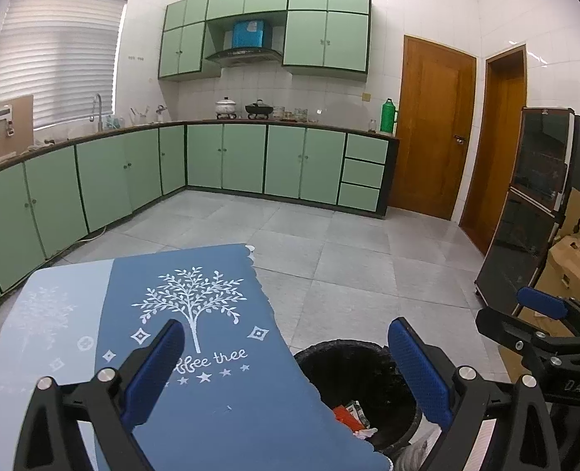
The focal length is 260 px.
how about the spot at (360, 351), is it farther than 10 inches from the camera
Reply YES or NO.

YES

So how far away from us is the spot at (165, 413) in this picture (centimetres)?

Depth: 22.1 centimetres.

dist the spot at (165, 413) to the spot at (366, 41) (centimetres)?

Somewhere around 260.3 centimetres.

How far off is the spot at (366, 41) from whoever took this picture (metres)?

It's 1.714 metres away.

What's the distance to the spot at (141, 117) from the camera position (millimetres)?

It's about 2231 millimetres away.

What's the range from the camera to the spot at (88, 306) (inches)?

The camera is 13.7 inches from the spot at (88, 306).

